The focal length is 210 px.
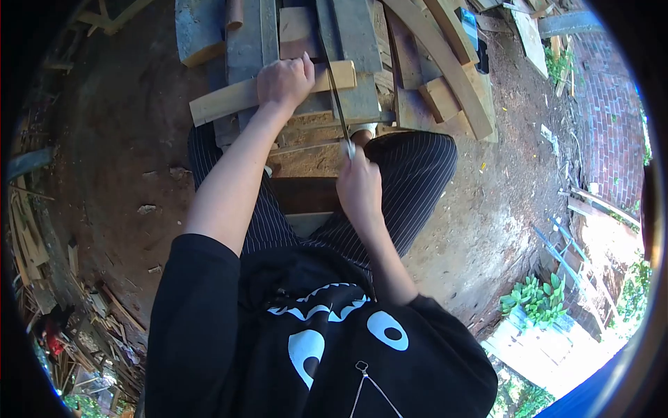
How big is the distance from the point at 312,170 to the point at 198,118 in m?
0.739

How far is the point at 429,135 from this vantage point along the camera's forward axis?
39.6 cm

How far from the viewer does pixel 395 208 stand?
40.5 cm

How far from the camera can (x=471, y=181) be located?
3.794ft

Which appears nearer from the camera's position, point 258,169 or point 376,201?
point 258,169

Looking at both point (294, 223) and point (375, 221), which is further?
point (294, 223)

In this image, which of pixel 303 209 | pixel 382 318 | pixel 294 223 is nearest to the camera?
pixel 382 318

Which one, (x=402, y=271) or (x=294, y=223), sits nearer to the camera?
(x=402, y=271)

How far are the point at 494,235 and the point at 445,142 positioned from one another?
147.7 centimetres

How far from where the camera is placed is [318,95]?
323 mm

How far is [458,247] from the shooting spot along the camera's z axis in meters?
1.312

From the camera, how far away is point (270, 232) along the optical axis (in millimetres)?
439

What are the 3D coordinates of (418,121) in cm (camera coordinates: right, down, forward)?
(17.8, -19.1, 38.6)

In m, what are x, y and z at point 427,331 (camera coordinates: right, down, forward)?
(0.113, 0.140, 0.208)

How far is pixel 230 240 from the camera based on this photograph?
181 mm

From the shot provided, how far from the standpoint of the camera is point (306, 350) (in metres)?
0.153

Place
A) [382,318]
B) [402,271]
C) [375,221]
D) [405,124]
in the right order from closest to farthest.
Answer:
[382,318]
[375,221]
[402,271]
[405,124]

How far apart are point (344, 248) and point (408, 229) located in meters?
0.140

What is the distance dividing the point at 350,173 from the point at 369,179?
29 millimetres

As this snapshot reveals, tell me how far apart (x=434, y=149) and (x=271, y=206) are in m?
0.362

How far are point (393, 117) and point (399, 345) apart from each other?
40.0 cm

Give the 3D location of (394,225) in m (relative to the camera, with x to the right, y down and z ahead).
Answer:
(0.123, 0.022, 0.408)

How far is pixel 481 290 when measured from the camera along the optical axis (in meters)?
1.580
